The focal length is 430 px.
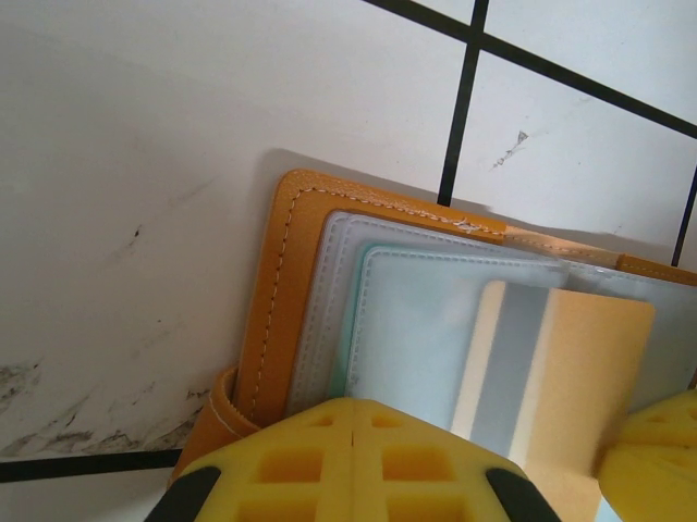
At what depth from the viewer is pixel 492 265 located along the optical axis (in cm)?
10.0

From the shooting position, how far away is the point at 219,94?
3.11 inches

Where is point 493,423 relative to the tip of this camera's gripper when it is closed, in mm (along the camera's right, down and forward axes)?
(35, 5, 12)

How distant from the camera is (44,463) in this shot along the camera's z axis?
3.06 inches

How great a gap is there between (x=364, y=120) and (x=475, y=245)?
3.8 centimetres

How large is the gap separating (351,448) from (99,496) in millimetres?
52

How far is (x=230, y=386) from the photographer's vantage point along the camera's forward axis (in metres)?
0.086

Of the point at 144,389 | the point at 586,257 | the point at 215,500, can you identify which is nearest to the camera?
the point at 215,500

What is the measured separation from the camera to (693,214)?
0.476 ft

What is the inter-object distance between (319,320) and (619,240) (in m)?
0.102

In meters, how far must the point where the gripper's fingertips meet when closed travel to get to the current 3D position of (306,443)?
0.023

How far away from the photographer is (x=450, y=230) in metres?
0.097

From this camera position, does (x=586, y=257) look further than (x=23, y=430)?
Yes

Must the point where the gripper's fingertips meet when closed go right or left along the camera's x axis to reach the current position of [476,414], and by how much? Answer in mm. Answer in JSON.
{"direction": "right", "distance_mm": 30}

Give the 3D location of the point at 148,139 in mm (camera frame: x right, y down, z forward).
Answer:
(-35, -22, 76)

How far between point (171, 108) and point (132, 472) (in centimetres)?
7.0

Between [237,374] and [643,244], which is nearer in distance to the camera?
[237,374]

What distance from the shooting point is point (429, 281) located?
9.4 cm

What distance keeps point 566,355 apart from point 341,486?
2.97 inches

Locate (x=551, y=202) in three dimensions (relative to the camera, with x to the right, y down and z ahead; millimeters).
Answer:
(56, -17, 117)

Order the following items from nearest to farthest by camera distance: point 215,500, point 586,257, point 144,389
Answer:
point 215,500 → point 144,389 → point 586,257

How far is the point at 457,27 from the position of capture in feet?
0.317

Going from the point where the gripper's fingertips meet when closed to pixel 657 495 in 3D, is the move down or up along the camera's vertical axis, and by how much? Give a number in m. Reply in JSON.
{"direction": "down", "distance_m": 0.021}

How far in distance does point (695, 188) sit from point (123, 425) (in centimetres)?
18.0

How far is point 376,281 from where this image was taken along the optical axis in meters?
0.090

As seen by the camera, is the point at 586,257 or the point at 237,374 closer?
the point at 237,374

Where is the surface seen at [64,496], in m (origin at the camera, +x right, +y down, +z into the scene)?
(-0.053, 0.044, 0.080)
